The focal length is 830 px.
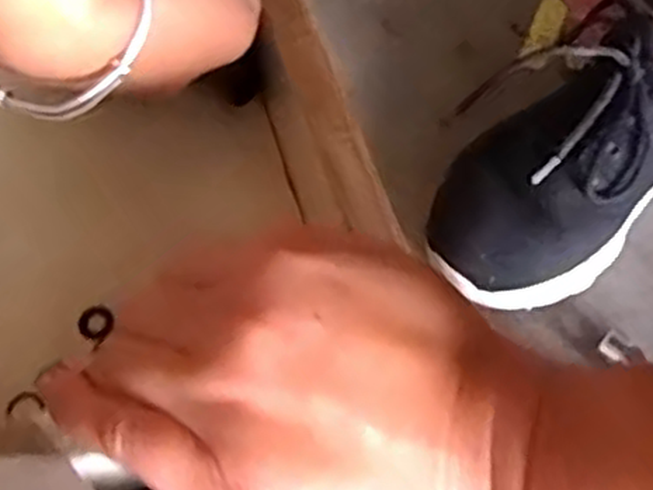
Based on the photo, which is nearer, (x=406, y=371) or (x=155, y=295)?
(x=406, y=371)

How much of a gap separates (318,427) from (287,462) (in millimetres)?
10

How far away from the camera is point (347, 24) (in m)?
0.576

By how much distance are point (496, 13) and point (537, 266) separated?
0.215m

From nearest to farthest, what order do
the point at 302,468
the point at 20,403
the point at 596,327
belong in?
1. the point at 302,468
2. the point at 20,403
3. the point at 596,327

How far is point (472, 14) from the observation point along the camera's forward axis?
1.899 feet

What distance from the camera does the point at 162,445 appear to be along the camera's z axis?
19.1 centimetres

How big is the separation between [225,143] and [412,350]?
0.170 m

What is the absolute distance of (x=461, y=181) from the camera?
1.506ft

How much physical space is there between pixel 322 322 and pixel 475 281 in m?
0.259

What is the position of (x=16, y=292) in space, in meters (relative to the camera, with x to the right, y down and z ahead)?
(-0.118, 0.018, 0.307)

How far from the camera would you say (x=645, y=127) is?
430mm

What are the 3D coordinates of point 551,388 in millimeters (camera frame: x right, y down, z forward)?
(49, 31, 187)

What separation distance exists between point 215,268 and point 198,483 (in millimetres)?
56

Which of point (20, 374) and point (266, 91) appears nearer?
point (20, 374)

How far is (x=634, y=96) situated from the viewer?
1.400ft

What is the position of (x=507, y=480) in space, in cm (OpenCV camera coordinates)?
(3.9, 5.1, 18.3)

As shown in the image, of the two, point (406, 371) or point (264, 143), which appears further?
point (264, 143)

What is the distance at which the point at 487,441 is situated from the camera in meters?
0.186

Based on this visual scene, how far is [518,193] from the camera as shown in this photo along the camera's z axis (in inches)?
17.52

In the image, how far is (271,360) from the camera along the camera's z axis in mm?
189

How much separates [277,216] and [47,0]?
13.1 cm

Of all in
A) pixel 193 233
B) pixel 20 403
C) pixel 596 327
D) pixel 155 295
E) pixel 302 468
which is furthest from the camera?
pixel 596 327
